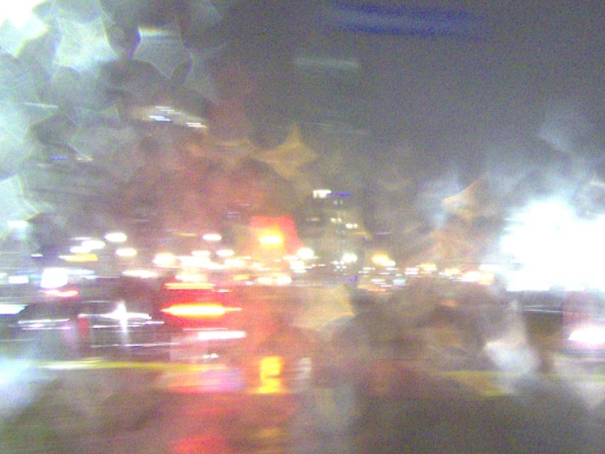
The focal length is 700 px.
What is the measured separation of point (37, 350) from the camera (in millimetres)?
12582

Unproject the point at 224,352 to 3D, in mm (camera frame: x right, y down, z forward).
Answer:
(-1492, 2303, 13498)

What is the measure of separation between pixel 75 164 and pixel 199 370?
34.2 ft

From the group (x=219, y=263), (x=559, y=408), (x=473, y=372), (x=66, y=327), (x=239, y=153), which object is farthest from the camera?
(x=239, y=153)

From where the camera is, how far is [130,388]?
818cm

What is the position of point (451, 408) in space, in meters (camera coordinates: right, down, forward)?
(1.62, 1.89, 7.38)

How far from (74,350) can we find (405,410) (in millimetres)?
7196

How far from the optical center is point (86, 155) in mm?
19281

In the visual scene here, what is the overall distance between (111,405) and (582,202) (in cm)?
698

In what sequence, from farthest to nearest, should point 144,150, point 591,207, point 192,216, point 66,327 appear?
point 192,216 > point 144,150 > point 66,327 > point 591,207

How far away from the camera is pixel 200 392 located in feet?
27.5

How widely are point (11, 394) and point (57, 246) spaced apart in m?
11.4

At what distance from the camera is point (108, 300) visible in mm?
13403

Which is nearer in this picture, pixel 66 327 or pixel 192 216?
pixel 66 327

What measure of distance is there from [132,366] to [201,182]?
45.5 m

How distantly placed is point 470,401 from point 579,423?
4.80ft

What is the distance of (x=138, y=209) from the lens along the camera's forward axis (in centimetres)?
4335

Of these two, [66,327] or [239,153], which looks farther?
[239,153]

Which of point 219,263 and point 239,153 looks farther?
point 239,153

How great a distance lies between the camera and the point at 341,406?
761cm

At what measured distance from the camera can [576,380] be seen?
9864mm

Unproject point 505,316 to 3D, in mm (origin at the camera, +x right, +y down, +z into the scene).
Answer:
(5410, 2269, 18080)

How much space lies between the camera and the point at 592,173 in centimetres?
999
